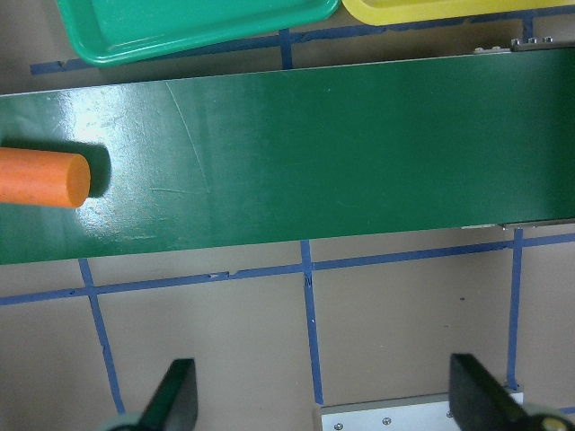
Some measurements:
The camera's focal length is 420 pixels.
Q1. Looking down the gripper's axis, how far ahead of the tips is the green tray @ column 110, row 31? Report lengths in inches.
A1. 10.2 inches

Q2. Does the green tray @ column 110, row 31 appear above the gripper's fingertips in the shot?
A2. yes

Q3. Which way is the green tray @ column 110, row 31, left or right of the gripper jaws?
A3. left

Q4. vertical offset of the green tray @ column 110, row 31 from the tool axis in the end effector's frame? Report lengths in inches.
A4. up 8.1 inches

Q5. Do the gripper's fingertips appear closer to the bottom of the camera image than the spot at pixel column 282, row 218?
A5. yes

